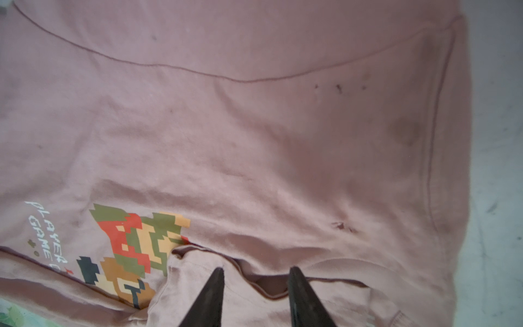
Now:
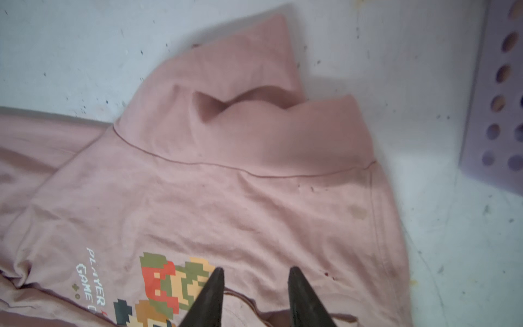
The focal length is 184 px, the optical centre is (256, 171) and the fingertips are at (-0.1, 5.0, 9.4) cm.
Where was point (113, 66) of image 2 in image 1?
out of view
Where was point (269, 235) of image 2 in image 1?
[265, 182]
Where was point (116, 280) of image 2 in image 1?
[76, 234]
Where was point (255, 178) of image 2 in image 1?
[243, 85]
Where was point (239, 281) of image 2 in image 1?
[221, 240]
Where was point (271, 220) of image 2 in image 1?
[268, 158]
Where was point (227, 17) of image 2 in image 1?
out of view
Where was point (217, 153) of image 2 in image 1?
[184, 45]
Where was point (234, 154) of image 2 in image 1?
[208, 45]
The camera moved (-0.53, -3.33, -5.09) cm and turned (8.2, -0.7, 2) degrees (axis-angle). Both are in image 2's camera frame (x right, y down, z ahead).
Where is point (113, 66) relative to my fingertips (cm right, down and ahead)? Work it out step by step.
In image 1: out of view, so can't triangulate
Depth by eye ≈ 17.7 cm
Right of the camera ≈ -13.8 cm
Down from the camera ≈ -9.5 cm
From the fingertips = (right, down, depth) - fingertips = (-13.8, -9.5, 17.7) - (-0.1, 5.0, 9.4) = (-13.7, -14.5, 8.3) cm
Between the fingers? no
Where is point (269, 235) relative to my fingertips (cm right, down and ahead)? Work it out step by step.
In image 1: (265, 182)
Lens distortion: small, but non-square pixels can throw off triangulation
Depth by eye ≈ 17.7 cm
Right of the camera ≈ 1.2 cm
Down from the camera ≈ 5.8 cm
From the fingertips = (right, down, depth) - fingertips = (1.2, 5.8, 17.7) - (-0.1, 5.0, 9.4) = (1.3, 0.8, 8.3) cm
Between the fingers? no
